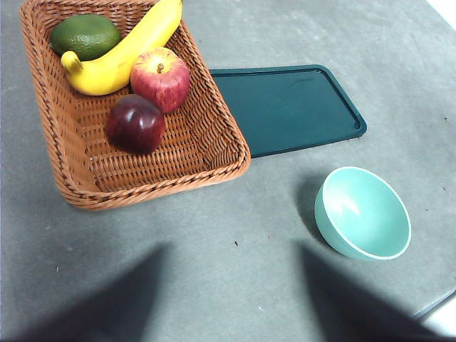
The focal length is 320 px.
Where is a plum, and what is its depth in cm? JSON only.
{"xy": [136, 123], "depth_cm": 33.3}
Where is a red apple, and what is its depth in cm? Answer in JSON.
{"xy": [160, 79], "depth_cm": 36.7}
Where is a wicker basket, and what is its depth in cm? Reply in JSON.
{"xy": [214, 117], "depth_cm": 39.6}
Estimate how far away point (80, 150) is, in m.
0.345
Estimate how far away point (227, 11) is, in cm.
61.8
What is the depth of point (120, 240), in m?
0.333
